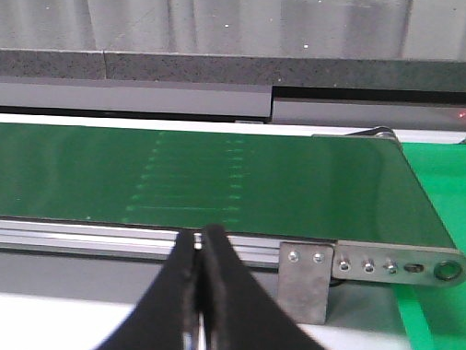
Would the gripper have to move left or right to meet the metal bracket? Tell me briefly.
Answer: To grasp the metal bracket, the jaws have to slide right.
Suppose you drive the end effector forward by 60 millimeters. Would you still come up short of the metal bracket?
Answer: yes
